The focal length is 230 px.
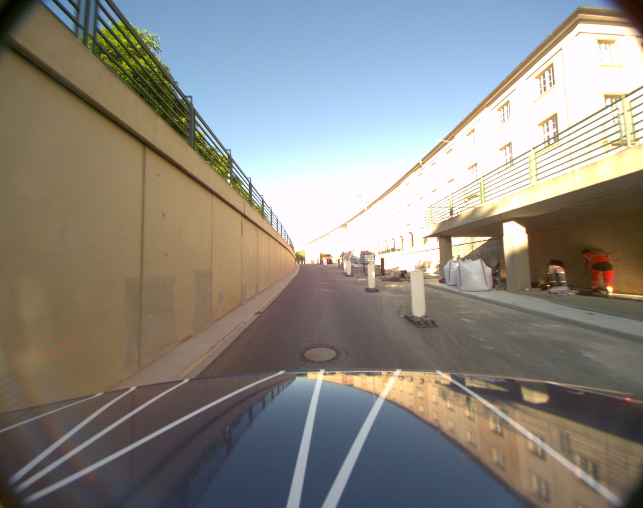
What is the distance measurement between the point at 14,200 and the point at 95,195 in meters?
0.70

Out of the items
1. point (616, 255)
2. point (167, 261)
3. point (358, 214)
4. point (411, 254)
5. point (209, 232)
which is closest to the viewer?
point (167, 261)

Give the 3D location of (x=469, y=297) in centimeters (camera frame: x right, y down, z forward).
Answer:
(543, 151, 836)

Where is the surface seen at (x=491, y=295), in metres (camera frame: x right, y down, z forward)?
(6.18, 1.44, 8.28)

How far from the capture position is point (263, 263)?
10.1 metres

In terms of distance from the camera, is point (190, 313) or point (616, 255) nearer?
point (190, 313)

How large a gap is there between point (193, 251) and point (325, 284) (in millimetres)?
9553

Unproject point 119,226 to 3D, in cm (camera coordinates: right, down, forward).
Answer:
(-251, -37, 278)

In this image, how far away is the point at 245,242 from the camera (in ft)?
25.0

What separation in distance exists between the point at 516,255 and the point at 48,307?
10349 mm

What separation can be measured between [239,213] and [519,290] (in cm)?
918

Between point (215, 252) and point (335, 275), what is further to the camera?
point (335, 275)

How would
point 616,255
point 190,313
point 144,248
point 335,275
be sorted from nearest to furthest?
point 144,248 → point 190,313 → point 616,255 → point 335,275

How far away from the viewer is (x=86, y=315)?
7.79 ft

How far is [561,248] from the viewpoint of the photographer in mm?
9780

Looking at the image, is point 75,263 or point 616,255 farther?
point 616,255

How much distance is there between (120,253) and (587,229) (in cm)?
1417

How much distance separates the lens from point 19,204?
1855 millimetres

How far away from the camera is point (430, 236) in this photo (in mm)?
12134

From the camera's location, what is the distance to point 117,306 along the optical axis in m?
2.73

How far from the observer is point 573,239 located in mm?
9270

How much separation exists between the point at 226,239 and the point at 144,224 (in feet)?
9.27

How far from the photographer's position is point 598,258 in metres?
8.06
